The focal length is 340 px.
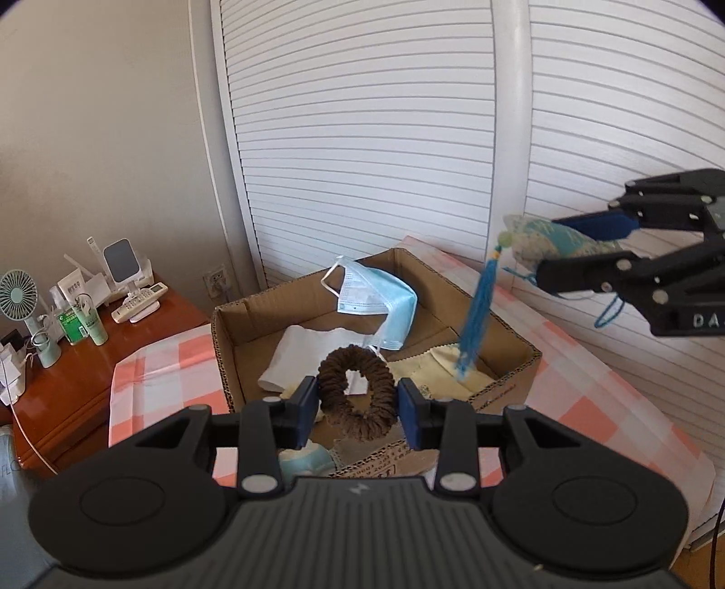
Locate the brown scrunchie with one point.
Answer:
(356, 390)

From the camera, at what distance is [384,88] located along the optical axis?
1.600 ft

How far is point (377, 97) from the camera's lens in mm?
506

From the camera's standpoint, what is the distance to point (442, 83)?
42.2cm

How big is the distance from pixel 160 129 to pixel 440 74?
0.714 meters

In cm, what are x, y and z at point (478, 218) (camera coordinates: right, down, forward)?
(19.5, -14.1, 51.2)

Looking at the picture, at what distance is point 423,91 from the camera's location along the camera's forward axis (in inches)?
17.69

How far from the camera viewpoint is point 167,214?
0.812m

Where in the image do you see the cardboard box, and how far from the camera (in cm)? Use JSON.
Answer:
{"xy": [508, 385], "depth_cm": 24.5}

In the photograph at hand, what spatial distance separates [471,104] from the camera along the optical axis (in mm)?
415

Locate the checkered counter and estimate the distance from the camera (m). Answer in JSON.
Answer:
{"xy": [603, 408], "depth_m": 0.276}

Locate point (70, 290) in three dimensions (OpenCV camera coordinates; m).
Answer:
(-0.519, -0.026, 0.446)

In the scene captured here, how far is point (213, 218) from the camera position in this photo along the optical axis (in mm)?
931

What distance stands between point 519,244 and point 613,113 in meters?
0.317

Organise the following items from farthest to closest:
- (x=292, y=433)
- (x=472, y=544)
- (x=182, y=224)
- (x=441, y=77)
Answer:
(x=182, y=224) > (x=441, y=77) > (x=292, y=433) > (x=472, y=544)

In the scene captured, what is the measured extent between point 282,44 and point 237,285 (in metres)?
0.761

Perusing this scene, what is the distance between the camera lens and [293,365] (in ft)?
1.130

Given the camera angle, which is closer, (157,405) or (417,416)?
(417,416)

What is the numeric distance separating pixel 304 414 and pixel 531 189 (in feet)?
1.407

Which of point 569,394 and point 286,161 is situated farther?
point 286,161
